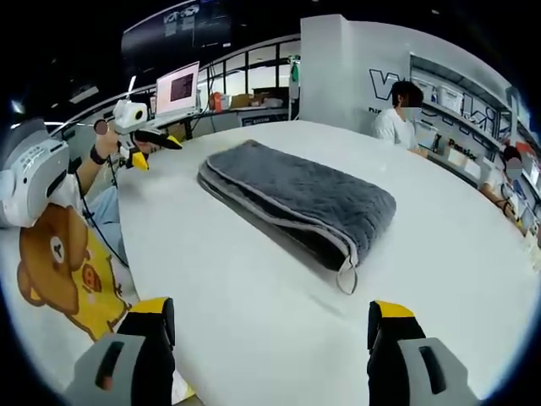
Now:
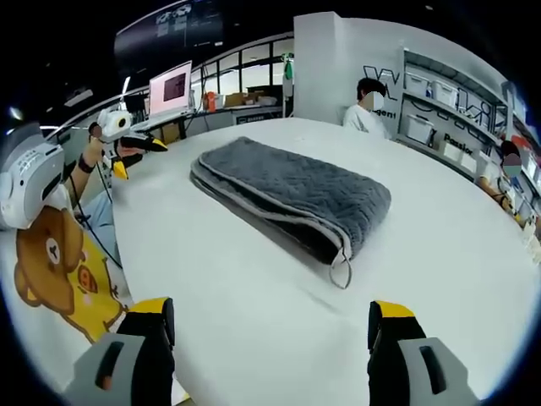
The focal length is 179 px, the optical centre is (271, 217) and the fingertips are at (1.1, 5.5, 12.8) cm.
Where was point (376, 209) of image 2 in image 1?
[381, 217]
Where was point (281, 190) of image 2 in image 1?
[288, 196]
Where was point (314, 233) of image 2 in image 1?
[321, 241]
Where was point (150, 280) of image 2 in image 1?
[157, 279]
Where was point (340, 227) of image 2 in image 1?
[347, 235]
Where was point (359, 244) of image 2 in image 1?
[365, 252]
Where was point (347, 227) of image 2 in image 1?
[353, 235]
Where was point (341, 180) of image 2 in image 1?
[348, 187]
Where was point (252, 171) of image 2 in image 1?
[260, 175]
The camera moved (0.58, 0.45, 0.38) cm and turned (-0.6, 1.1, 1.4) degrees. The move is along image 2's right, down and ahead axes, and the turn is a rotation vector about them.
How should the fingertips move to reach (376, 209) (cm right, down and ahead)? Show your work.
Same point in image 1: (381, 217)
Lens distortion: too large to triangulate
Depth ≈ 18.9 cm
Right of the camera ≈ 12.6 cm
Down from the camera ≈ -0.9 cm
From the fingertips = (right, down, depth) - fingertips = (12.6, -0.9, 18.9) - (1.1, 5.5, 12.8) = (11.5, -6.4, 6.1) cm
If I closed now, would that point be between the fingertips? no
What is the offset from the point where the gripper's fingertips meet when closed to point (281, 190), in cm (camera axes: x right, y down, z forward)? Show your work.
Same point in image 1: (288, 196)
Lens distortion: small
Without the rotation = (288, 196) rotated by (0.6, -1.1, -1.4) degrees = (284, 194)
Parallax in y = 194 - 190 = 4 px, too small to triangulate
Depth ≈ 22.7 cm
Right of the camera = (x - centre x) · depth / focal length = (281 - 271) · 22.7 / 179 = 1.3 cm
Down from the camera = (y - centre y) · depth / focal length = (190 - 217) · 22.7 / 179 = -3.4 cm
From the fingertips = (right, down, depth) - fingertips = (1.3, -3.4, 22.7) - (1.1, 5.5, 12.8) = (0.2, -8.9, 9.9) cm
If I closed now, would that point be between the fingertips? no
